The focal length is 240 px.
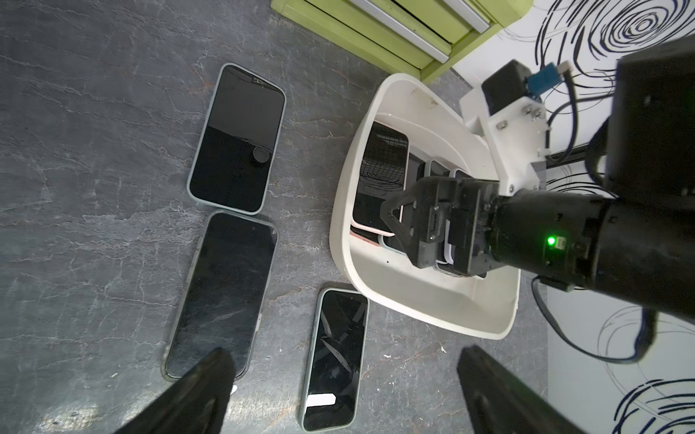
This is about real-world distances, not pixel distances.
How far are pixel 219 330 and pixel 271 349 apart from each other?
0.062 m

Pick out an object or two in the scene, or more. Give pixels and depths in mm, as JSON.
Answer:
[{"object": "table", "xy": [95, 149], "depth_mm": 210}]

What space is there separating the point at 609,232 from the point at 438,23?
336mm

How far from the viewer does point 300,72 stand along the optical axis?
12.77 inches

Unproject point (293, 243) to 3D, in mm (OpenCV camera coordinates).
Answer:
(-62, 28, 295)

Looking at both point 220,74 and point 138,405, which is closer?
point 138,405

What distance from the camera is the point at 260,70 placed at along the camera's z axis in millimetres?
296

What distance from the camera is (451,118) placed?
363mm

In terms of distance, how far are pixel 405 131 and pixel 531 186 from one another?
0.241 meters

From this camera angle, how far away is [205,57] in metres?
0.265

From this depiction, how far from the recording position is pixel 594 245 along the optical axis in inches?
5.30

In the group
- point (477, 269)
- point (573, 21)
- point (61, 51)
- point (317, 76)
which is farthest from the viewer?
point (573, 21)

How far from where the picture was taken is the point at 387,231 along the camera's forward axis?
32.3cm

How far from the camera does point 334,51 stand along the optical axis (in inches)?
14.07

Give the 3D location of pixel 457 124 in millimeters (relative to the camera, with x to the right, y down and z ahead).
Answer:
(172, -136, 371)

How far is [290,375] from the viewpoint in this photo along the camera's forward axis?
0.905 ft

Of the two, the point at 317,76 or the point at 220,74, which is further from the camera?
the point at 317,76

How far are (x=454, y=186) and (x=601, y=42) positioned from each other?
578 millimetres
